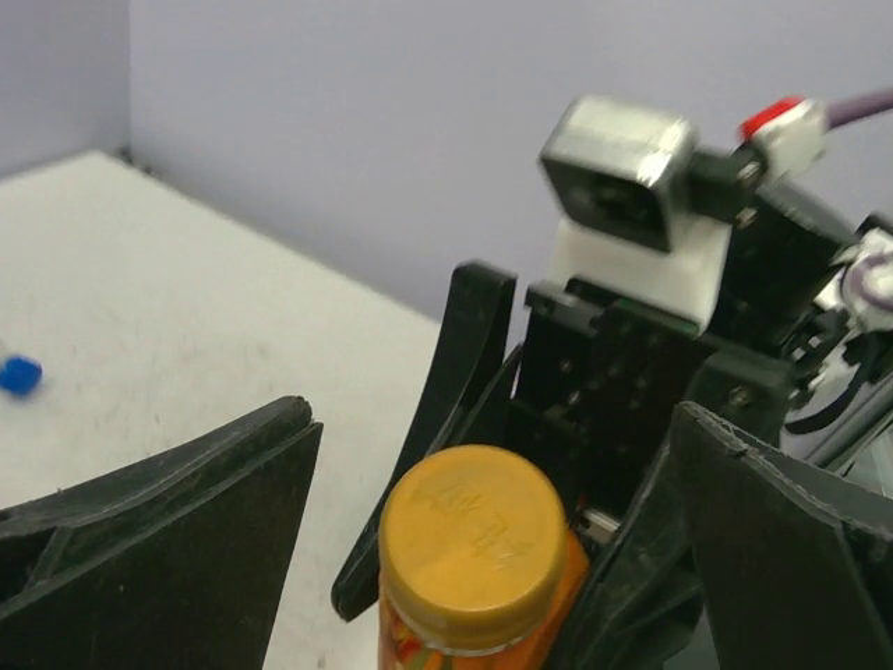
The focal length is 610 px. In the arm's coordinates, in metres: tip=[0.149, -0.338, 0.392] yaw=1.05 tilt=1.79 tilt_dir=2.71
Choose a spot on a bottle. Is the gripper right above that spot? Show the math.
Bottle: at (482, 559)
Spot straight below the gripper: below the image
Error right in the image ~ 0.001 m
Error up in the image ~ -0.038 m (measured in the arm's xy plane; from this camera angle, the point appears above the landing spot)
Image right, in the arm's axes = (cos(yaw), sin(yaw)) = (cos(1.05), sin(1.05)) = (0.498, 0.867)
Image up, in the arm's axes = (-sin(yaw), cos(yaw)) = (-0.867, 0.498)
Move = error right * image right + error up * image up = 0.001 * (0.498, 0.867) + (-0.038) * (-0.867, 0.498) = (0.033, -0.018) m
Goal = tip + move = (0.149, -0.338) + (0.033, -0.018) = (0.182, -0.356) m
Length of the move = sqrt(0.033**2 + (-0.018)**2) = 0.038 m
Lined up (within 0.02 m)? 0.038 >= 0.02, so no
